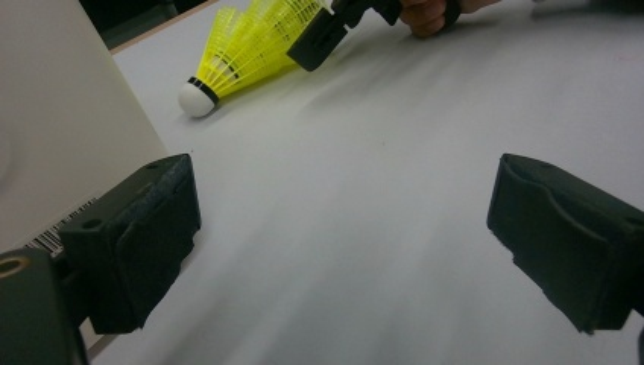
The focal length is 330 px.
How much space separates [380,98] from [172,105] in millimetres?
175

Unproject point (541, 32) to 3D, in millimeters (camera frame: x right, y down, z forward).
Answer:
(181, -124, 270)

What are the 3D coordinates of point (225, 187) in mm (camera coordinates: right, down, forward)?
(-57, 3, 195)

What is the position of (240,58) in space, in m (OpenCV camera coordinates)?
(-0.062, -0.095, 0.252)

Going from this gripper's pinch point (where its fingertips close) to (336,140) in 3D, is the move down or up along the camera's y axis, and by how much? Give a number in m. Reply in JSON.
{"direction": "up", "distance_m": 0.022}

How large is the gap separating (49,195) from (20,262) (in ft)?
0.20

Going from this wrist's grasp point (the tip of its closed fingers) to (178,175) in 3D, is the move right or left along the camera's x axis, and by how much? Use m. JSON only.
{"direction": "left", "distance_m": 0.042}

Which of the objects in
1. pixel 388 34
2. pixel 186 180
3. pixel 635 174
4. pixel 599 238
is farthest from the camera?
pixel 388 34

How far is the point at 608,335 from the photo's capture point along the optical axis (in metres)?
0.11

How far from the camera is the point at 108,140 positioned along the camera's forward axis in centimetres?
12.3

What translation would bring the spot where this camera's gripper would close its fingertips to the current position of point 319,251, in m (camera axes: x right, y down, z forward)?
(-0.006, 0.036, 0.045)

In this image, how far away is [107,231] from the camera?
6.2 cm

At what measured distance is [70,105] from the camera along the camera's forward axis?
0.11m

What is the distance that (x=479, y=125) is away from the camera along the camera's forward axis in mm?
198

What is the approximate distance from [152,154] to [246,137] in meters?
0.09

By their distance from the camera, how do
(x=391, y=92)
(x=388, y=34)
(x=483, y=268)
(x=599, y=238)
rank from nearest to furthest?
(x=599, y=238) < (x=483, y=268) < (x=391, y=92) < (x=388, y=34)

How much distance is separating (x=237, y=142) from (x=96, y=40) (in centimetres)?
11.6

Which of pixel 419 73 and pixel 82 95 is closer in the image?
pixel 82 95

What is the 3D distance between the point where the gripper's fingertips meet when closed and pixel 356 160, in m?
0.09

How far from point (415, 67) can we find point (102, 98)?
8.54 inches

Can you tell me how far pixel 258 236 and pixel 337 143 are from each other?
0.258ft

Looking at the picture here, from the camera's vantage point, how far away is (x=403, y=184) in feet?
0.57

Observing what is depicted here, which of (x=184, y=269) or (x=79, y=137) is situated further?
(x=184, y=269)

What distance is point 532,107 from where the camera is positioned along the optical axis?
20.3 cm

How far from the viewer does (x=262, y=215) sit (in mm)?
175

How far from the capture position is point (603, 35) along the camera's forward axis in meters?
0.25

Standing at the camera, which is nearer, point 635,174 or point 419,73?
point 635,174
